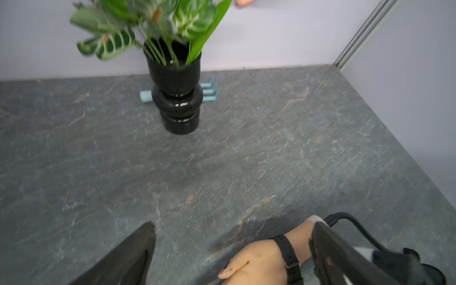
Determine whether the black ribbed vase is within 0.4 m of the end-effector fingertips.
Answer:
yep
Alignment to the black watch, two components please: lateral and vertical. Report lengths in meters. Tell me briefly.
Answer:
Shift it 0.089 m to the right and 0.163 m down.
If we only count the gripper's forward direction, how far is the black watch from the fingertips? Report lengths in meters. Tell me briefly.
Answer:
I'd say 0.068 m.
